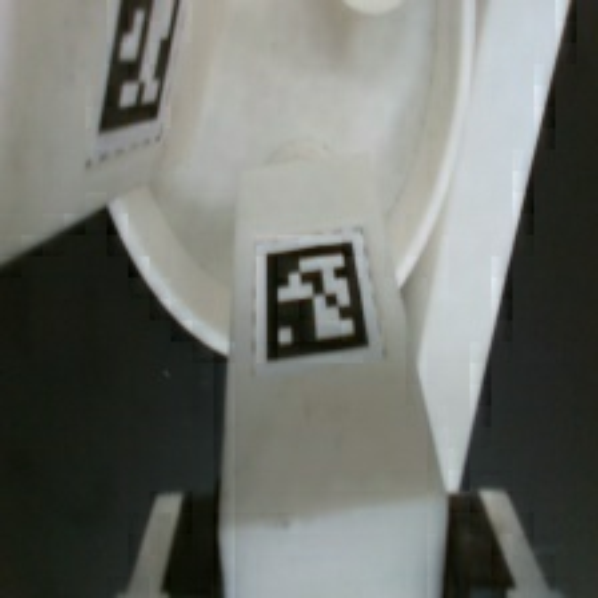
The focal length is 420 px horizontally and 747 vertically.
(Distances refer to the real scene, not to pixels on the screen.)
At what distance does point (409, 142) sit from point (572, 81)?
57 mm

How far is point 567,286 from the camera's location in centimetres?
15.6

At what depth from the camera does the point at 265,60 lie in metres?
0.131

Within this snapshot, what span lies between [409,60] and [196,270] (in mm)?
75

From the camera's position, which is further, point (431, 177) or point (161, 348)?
point (161, 348)

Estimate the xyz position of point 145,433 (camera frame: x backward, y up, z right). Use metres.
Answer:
(-0.167, -0.031, -0.062)

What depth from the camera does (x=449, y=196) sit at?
118 millimetres

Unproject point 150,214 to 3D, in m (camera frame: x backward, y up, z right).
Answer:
(-0.124, 0.013, -0.045)

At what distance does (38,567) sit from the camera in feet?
0.594

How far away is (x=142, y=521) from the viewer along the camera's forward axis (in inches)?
6.97

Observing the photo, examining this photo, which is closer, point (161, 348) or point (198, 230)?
point (198, 230)

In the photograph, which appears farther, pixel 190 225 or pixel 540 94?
pixel 190 225

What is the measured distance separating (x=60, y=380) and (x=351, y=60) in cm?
12.6

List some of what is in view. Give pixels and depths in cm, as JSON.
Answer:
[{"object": "round seat", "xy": [270, 84], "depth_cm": 13.3}]

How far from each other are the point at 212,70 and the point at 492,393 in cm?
12.3

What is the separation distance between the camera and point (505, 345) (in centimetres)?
16.0

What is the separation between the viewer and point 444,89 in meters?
0.119

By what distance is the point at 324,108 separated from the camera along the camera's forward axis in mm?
134
